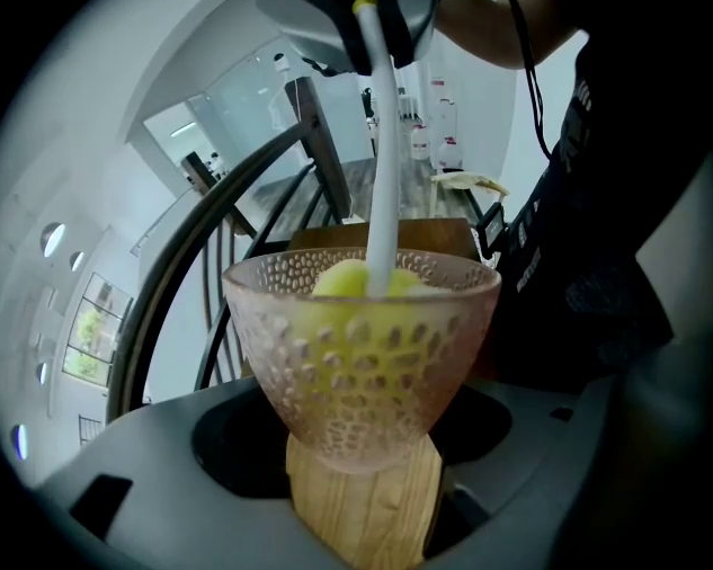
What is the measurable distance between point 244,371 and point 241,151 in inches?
157.75

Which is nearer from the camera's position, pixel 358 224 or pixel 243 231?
pixel 358 224

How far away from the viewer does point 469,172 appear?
0.69 metres

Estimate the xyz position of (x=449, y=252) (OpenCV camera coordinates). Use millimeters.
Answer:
(254, -87, 423)

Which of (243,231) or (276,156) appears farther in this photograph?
(243,231)

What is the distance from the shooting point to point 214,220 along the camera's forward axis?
374 mm

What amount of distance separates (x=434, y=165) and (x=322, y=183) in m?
1.95

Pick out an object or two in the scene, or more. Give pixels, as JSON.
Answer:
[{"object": "brush", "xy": [380, 165]}, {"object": "cup", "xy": [363, 345]}]

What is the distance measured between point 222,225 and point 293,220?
985 mm

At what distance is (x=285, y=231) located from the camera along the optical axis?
220.3 cm

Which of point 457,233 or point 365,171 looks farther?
point 365,171

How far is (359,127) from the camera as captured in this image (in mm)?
2316

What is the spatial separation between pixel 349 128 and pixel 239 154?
7.259ft

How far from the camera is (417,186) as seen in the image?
197.5 centimetres

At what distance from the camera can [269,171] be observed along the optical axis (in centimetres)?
312.0

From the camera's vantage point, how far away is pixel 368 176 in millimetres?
2375

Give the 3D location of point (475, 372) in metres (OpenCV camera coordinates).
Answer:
(0.244, 0.179, 0.283)

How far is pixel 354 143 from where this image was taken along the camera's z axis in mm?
2579
